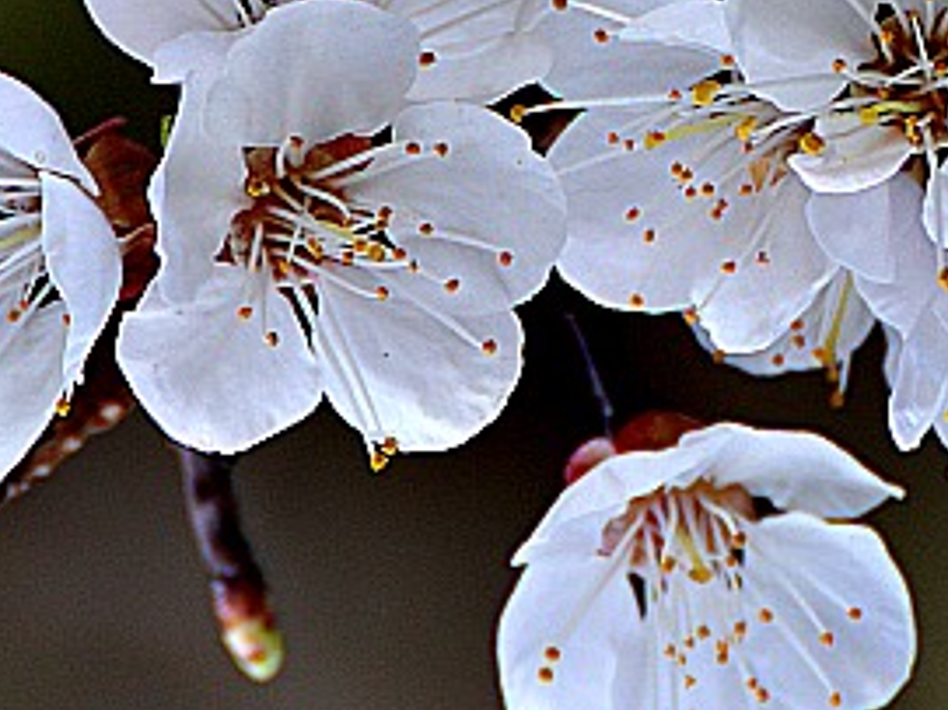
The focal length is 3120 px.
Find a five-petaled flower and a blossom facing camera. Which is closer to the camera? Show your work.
Five-petaled flower: pixel (704, 610), depth ≈ 19.3 cm
Blossom facing camera: pixel (337, 243), depth ≈ 17.2 cm
Comparison: 17.2 < 19.3
Closer: blossom facing camera
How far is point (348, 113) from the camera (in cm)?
17.0
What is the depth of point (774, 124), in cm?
17.4
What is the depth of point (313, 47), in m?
0.17
